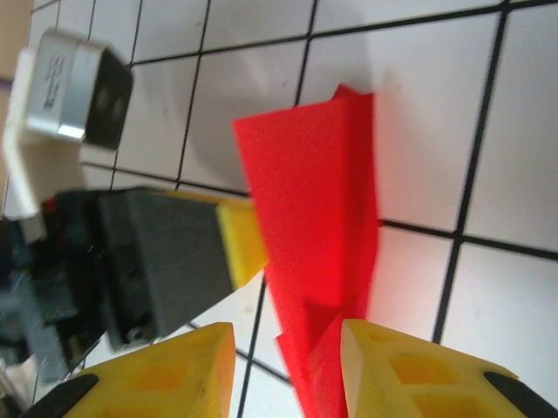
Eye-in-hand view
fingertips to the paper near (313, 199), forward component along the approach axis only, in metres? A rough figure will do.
0.07 metres or so.

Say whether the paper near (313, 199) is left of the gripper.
no

